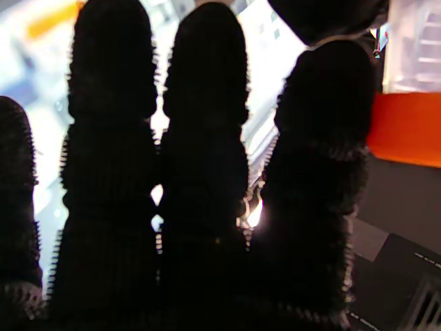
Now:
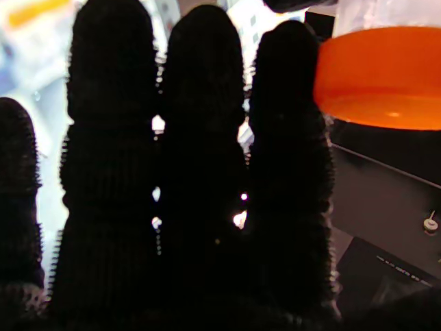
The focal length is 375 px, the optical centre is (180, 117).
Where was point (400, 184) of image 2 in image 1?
[437, 177]
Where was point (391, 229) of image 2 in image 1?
[429, 224]
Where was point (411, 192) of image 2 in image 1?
out of view
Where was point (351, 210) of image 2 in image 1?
[385, 206]
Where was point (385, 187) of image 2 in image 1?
[421, 180]
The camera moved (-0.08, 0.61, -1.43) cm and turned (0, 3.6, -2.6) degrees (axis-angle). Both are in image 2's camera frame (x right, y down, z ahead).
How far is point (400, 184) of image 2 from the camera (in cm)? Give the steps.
Match in image 1: (437, 177)
Lens distortion: small
With the camera's turn undone = (437, 177) rotated by (0, -3.6, 2.6) degrees = (401, 185)
Parallax in x = 401 - 400 = 1 px, too small to triangulate
Depth by eye ≈ 294.0 cm
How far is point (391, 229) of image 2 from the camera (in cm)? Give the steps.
Match in image 1: (429, 224)
Lens distortion: small
With the camera's turn undone = (429, 224) rotated by (0, -3.6, 2.6) degrees = (392, 230)
Parallax in x = 392 - 391 = 1 px, too small to triangulate
Depth by eye ≈ 283.7 cm
